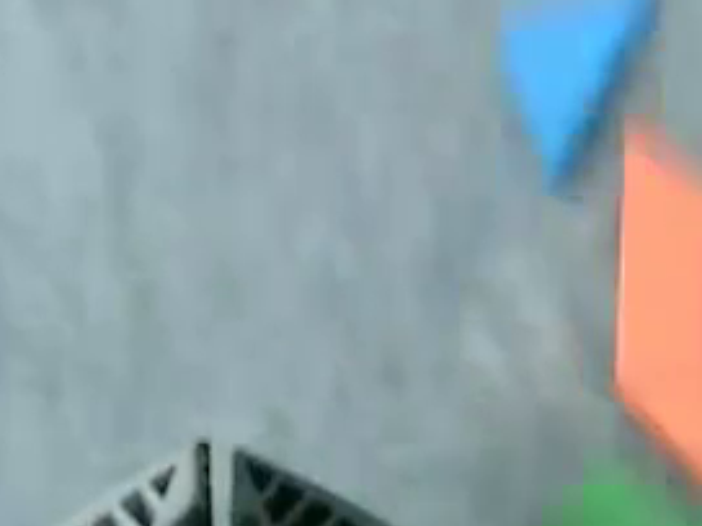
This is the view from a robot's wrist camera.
the surface at (326, 109) camera depth: 230 millimetres
camera-to-surface at (197, 462) distance: 119 millimetres
distant one of the surface at (571, 336), the surface at (388, 11): the surface at (388, 11)
the surface at (300, 328) observed depth: 210 millimetres
the surface at (313, 382) depth estimate: 205 millimetres
straight-line distance the surface at (300, 328) to the surface at (326, 109): 47 millimetres
the surface at (321, 367) distance from lens: 206 millimetres
